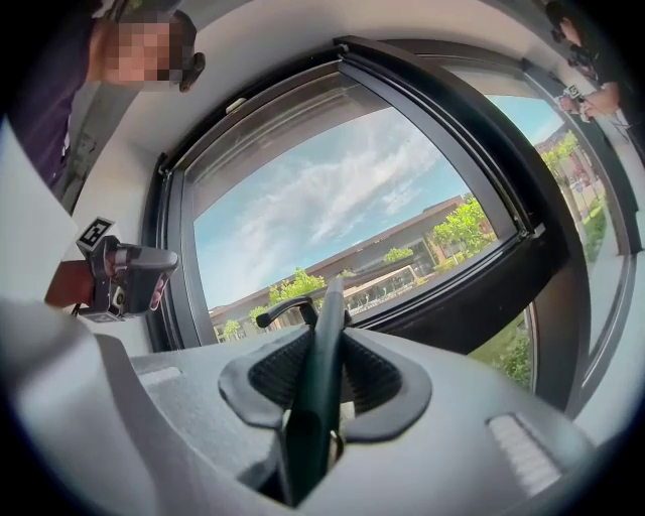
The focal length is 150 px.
the point at <259, 367> depth value (centimetres): 5.3
the point at <201, 266> depth value (centimetres): 45.2
the point at <275, 248> depth value (centimetres): 40.1
the point at <238, 235> depth value (centimetres): 43.2
the point at <297, 118> depth value (centimetres): 40.0
the point at <291, 235> depth value (centimetres): 39.3
the point at <246, 149> observed depth (centimetres): 44.4
